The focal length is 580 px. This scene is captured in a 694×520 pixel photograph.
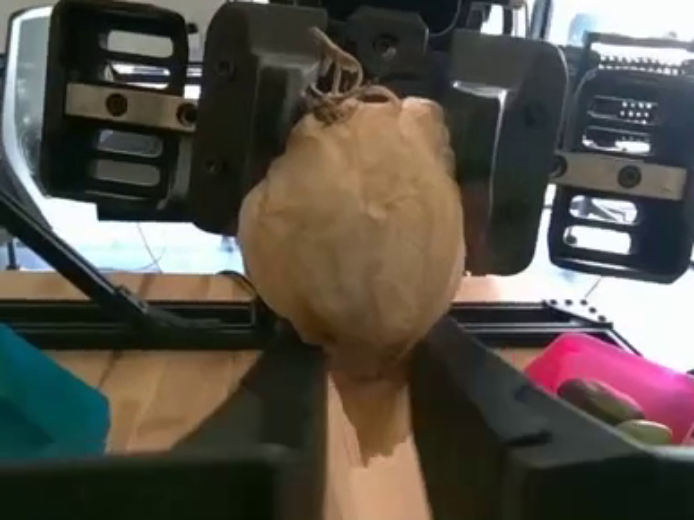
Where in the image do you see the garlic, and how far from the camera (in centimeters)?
[359, 226], 8.9 centimeters

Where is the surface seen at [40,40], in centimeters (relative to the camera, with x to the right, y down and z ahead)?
(-101.5, -72.6, 184.9)

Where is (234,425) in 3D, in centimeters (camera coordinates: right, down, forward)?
(-1.2, 1.8, 6.4)

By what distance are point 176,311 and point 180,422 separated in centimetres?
17.2

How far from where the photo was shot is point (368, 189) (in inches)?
3.58

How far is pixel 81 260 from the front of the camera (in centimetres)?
56.6

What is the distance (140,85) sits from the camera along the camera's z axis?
166mm

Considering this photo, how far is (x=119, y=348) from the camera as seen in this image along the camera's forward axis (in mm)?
589

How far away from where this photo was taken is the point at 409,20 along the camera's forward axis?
0.162m

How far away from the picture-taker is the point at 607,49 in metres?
2.146

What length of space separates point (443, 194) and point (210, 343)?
54.1 centimetres

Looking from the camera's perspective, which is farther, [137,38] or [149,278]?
[149,278]

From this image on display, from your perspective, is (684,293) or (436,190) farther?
(684,293)

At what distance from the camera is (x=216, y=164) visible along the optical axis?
14.1 cm

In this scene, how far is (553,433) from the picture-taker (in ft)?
0.212

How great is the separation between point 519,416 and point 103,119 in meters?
0.138

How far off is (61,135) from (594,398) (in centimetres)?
46.8

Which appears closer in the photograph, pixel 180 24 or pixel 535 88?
pixel 535 88
